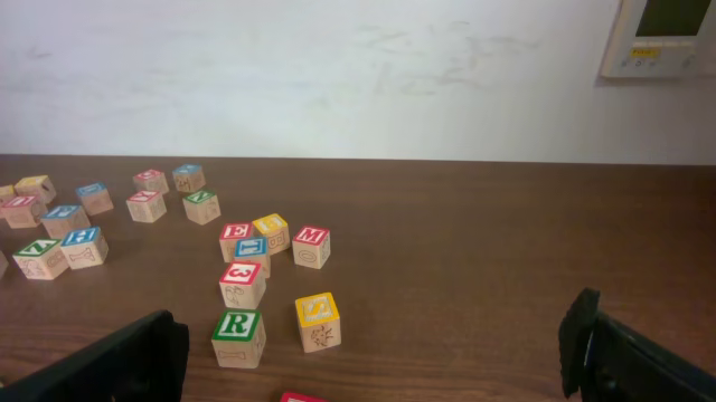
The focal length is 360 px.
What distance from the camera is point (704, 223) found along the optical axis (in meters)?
0.44

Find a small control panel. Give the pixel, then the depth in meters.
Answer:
(668, 35), 0.487 meters

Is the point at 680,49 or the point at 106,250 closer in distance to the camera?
the point at 106,250

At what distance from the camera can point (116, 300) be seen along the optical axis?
1.119ft

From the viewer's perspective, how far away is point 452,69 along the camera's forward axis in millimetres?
546

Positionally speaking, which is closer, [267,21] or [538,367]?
[538,367]

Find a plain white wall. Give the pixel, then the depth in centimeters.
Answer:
(337, 78), 56.5 centimeters

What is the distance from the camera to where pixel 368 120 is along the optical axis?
59.5 centimetres

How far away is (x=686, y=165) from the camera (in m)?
0.59

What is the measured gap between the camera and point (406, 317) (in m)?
0.32

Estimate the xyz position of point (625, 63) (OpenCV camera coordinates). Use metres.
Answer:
(0.384, -0.194, 0.509)

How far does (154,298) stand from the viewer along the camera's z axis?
343mm

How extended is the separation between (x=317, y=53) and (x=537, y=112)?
35.5cm

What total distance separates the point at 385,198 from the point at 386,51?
0.726ft

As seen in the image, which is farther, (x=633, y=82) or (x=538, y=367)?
(x=633, y=82)

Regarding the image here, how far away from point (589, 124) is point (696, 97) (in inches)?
5.76

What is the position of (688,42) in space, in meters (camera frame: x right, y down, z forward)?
(0.454, -0.214, 0.491)

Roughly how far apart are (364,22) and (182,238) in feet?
1.26

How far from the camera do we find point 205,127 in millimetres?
622
